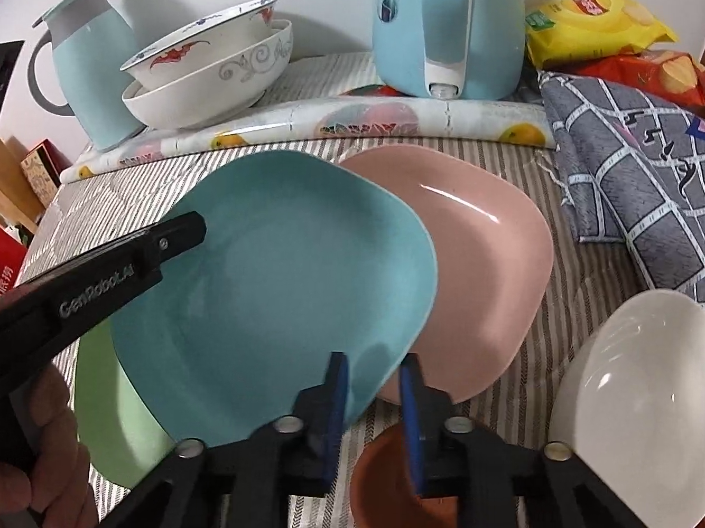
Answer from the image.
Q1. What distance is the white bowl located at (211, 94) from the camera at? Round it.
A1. approximately 22 cm

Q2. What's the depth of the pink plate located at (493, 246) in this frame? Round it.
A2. approximately 19 cm

